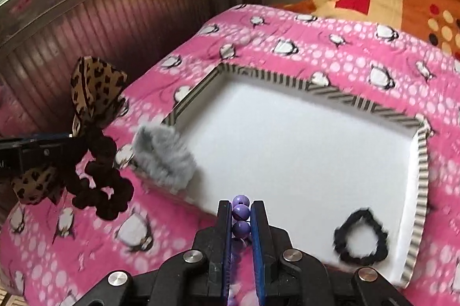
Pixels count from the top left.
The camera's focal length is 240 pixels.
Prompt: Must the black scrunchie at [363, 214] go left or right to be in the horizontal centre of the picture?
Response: left

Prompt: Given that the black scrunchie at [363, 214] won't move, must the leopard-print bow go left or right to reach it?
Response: right

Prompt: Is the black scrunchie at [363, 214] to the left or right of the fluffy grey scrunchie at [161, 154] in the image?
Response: right

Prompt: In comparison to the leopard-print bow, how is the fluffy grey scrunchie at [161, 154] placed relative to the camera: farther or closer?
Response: farther

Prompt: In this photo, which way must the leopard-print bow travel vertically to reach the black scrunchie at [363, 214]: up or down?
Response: down

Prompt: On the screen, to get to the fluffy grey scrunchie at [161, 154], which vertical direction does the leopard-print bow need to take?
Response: down

